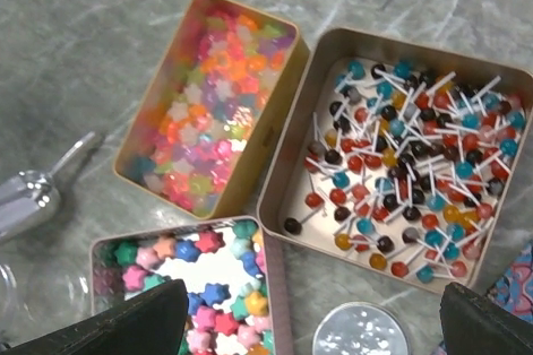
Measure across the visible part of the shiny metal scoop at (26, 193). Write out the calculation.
True span: about 5.6 cm
Opposite edges: (16, 175), (43, 222)
Apparent span = sqrt((43 - 16)^2 + (222 - 175)^2) = 54 px
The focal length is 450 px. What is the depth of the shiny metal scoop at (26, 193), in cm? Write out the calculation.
Depth = focal length * true span / apparent span = 450 * 5.6 / 54 = 46.7 cm
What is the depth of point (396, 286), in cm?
39.7
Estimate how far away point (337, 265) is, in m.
0.409
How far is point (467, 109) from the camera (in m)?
0.376
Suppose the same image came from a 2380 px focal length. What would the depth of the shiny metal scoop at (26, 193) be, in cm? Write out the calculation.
Depth = focal length * true span / apparent span = 2380 * 5.6 / 54 = 246.8 cm
